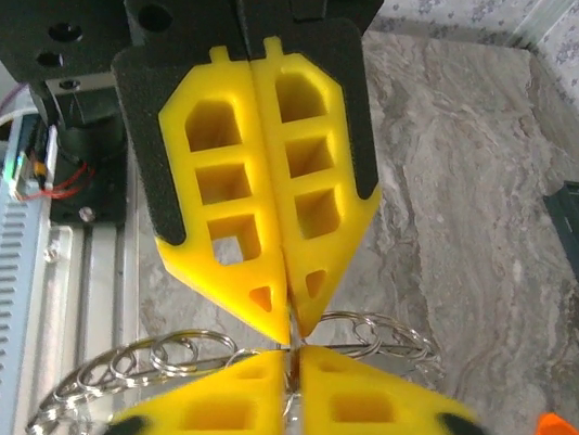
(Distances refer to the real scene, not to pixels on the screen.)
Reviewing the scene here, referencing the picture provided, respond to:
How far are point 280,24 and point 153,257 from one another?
370mm

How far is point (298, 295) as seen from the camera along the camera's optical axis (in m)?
0.09

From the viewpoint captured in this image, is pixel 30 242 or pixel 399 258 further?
pixel 399 258

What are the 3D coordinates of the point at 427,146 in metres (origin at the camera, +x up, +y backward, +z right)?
(0.100, -0.596, 0.195)

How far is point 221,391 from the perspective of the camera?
0.07 meters

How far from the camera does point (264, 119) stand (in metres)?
0.09

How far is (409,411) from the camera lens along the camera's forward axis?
0.07 meters

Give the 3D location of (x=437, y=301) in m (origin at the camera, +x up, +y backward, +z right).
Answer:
(-0.094, -0.478, 0.166)

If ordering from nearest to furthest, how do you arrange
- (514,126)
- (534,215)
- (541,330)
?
(541,330), (534,215), (514,126)

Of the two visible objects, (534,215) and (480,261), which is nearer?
(480,261)

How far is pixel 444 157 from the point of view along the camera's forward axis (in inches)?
23.37

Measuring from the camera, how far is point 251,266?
8.9 cm

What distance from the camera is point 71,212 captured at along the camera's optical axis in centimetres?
41.6

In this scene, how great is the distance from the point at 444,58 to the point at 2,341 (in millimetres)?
726

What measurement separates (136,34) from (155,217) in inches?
1.46

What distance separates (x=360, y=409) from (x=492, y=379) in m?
0.45

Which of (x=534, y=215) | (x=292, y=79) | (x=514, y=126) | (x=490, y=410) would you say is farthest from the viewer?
(x=514, y=126)

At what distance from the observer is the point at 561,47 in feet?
2.55

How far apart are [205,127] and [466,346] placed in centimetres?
45.3

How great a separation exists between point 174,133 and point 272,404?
5.2 cm

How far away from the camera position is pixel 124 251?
0.42 metres

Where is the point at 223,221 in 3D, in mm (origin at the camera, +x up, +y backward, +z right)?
(-1, -88, -14)

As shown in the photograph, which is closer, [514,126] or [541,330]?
[541,330]
